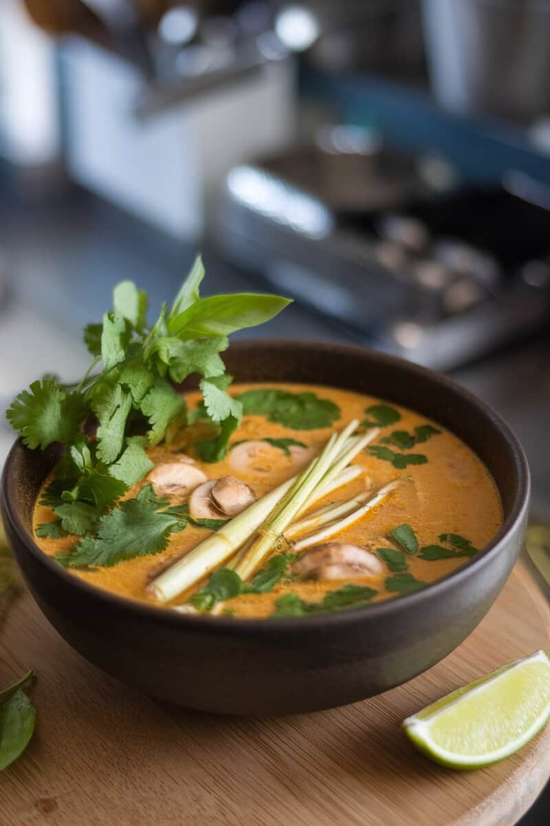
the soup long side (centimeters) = 15.9
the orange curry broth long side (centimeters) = 16.2
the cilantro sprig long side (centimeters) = 10.8
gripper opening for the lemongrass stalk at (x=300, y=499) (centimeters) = 0.6
